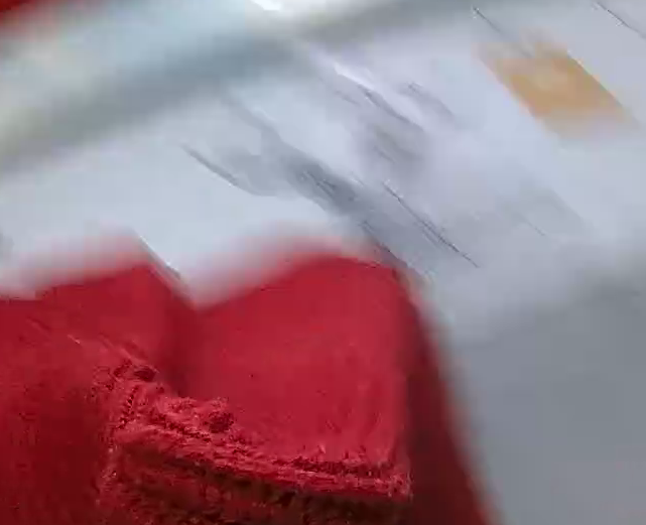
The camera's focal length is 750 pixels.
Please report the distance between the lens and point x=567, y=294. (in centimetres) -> 35.7 cm
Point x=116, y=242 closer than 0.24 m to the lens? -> No
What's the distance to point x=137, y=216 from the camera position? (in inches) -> 19.7 in
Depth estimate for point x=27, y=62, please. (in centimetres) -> 75.9 cm
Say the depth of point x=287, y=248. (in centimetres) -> 43.4 cm
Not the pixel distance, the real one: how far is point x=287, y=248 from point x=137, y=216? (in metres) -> 0.126 m
